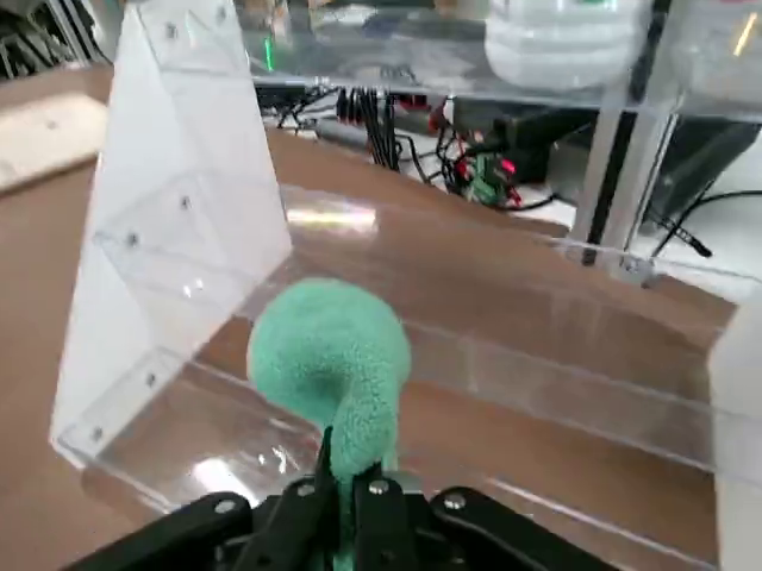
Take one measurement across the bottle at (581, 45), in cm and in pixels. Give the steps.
Actual size ~ 6.0 cm
Edge pixels: (485, 45), (641, 45)
Apparent size = 641 - 485 = 156 px
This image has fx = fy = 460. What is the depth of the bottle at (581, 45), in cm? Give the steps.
Depth = focal length * actual size / apparent size = 460 * 6.0 / 156 = 17.7 cm
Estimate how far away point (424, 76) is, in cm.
20.7
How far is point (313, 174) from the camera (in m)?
0.550
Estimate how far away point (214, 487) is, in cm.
27.0
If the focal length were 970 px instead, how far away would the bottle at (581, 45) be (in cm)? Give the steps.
Depth = focal length * actual size / apparent size = 970 * 6.0 / 156 = 37.3 cm
